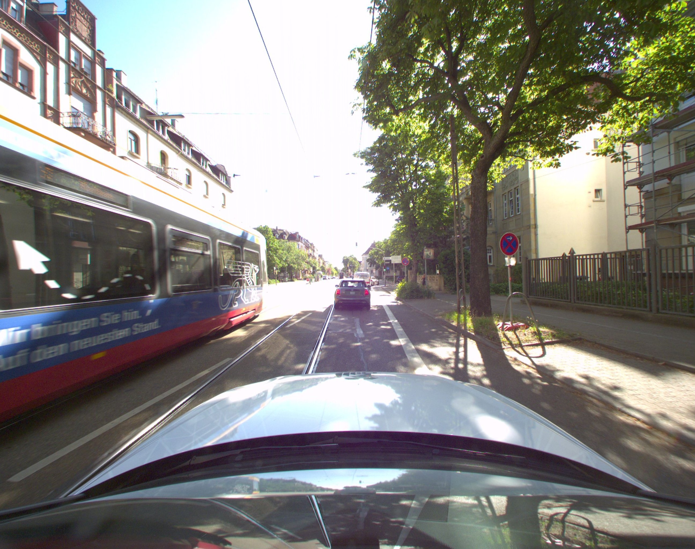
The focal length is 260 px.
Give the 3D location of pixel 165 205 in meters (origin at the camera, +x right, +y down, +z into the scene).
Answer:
(-3.33, -1.19, 4.63)

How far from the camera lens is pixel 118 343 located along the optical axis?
3510 millimetres

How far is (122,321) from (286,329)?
430 cm

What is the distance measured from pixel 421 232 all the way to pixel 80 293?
19.6 meters

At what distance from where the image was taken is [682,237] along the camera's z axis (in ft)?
36.1

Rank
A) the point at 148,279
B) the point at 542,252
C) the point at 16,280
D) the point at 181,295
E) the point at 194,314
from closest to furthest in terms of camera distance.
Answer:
the point at 16,280 < the point at 148,279 < the point at 181,295 < the point at 194,314 < the point at 542,252

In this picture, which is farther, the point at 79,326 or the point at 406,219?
the point at 406,219

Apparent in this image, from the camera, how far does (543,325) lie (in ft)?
22.5

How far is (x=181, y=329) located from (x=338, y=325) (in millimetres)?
4125

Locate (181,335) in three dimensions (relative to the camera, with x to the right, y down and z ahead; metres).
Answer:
(-3.22, 1.15, 4.90)

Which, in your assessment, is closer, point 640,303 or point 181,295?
point 181,295

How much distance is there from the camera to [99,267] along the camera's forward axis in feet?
10.7

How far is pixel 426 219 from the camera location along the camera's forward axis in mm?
15675

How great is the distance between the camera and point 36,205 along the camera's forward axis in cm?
412

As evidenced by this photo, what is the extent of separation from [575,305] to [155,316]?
1232cm

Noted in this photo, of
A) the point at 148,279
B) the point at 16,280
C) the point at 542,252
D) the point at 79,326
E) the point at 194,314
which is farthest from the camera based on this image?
the point at 542,252

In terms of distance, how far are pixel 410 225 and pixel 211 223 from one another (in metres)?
13.1

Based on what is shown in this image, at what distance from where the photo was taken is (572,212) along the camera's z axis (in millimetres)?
19747

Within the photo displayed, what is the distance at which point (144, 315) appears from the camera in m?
3.98

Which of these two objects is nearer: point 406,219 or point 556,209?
point 406,219

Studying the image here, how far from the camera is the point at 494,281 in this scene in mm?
21577

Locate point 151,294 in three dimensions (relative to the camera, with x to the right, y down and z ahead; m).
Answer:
(-3.18, 0.34, 4.12)

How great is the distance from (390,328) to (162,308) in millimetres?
5447
